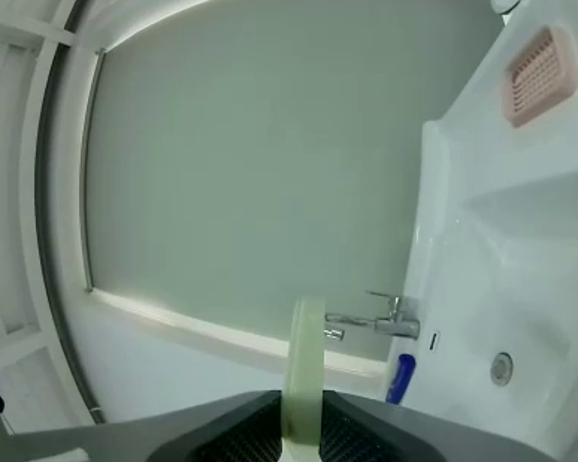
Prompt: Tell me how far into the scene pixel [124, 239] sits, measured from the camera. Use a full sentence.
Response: The distance between the lens and pixel [124, 239] is 106.7 centimeters.

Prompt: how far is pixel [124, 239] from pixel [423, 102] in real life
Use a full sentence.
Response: As the crow flies, pixel [423, 102] to pixel [124, 239] is 141.4 centimeters.

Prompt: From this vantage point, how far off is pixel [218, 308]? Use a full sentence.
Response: The camera is separated from pixel [218, 308] by 88.9 centimeters.

